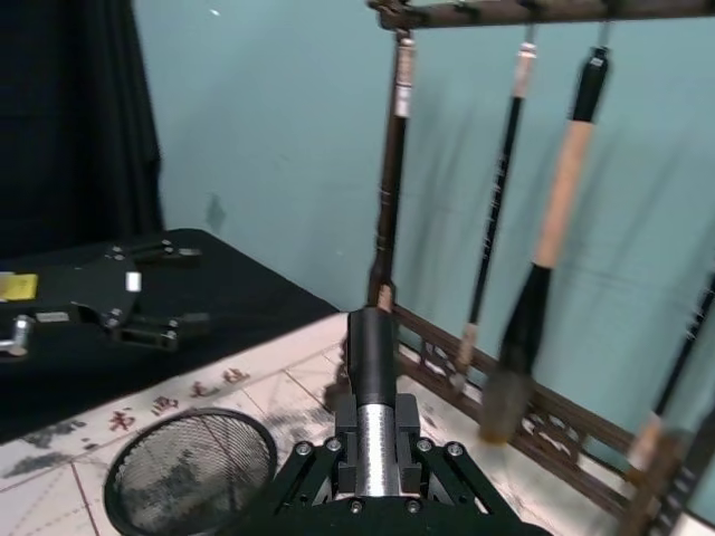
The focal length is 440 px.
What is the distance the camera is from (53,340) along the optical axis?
49.5 cm

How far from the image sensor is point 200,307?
584 millimetres

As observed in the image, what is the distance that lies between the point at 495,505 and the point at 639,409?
1.027 feet

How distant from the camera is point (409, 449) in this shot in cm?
14.7

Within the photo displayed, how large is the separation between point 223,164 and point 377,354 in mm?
667

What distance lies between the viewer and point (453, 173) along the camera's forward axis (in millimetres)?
438

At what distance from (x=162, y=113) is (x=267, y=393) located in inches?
27.07

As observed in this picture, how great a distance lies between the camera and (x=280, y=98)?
0.60 metres

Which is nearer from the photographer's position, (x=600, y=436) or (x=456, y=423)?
(x=600, y=436)

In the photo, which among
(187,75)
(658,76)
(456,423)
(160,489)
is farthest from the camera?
(187,75)

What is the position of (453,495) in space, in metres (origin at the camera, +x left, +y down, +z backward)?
(-0.028, 0.065, -0.125)

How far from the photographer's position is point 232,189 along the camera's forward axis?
755 millimetres

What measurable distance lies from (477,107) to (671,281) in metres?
0.21

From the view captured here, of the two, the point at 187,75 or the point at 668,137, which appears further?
the point at 187,75

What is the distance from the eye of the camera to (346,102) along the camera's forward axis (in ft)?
1.71

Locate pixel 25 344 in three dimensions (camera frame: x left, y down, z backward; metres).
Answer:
(0.232, 0.054, -0.306)

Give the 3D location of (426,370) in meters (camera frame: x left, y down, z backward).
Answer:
(-0.062, 0.088, -0.381)

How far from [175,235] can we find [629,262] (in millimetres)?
737

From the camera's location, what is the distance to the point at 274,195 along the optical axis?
673 mm

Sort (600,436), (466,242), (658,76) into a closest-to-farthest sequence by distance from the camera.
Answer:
(600,436) < (658,76) < (466,242)

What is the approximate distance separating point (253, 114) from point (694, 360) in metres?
0.60

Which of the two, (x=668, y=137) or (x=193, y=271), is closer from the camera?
(x=668, y=137)

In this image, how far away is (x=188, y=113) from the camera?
801mm
